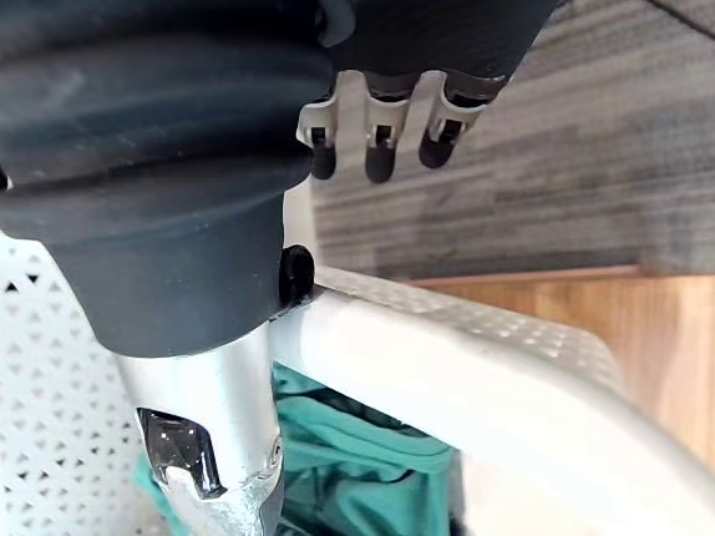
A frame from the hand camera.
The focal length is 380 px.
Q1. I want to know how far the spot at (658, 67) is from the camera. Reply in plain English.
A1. Depth: 50.1 cm.

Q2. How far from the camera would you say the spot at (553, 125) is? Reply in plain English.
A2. It's 56.7 cm away.

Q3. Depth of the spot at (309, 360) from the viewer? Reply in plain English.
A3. 9.9 cm.

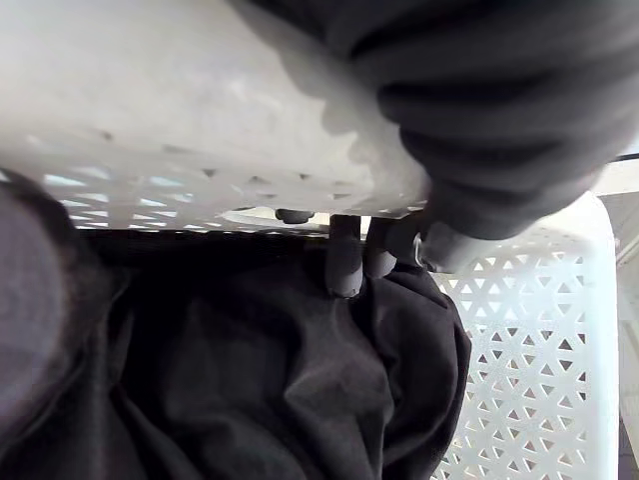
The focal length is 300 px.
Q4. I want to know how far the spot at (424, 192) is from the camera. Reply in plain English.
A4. Depth: 8.2 cm.

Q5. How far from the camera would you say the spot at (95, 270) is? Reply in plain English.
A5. It's 7.1 cm away.

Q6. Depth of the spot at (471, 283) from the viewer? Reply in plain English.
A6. 19.8 cm.

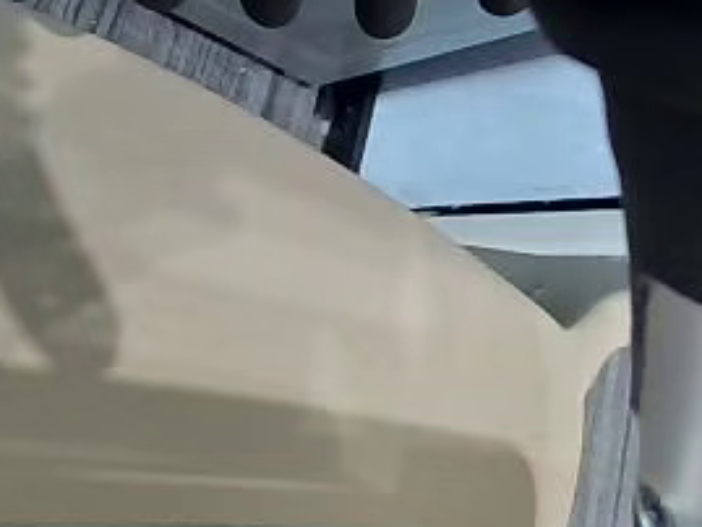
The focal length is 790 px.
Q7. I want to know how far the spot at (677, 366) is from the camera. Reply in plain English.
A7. Depth: 7.5 cm.

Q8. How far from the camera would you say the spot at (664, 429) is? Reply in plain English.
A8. It's 8.1 cm away.

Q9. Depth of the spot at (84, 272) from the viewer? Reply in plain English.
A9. 20.2 cm.

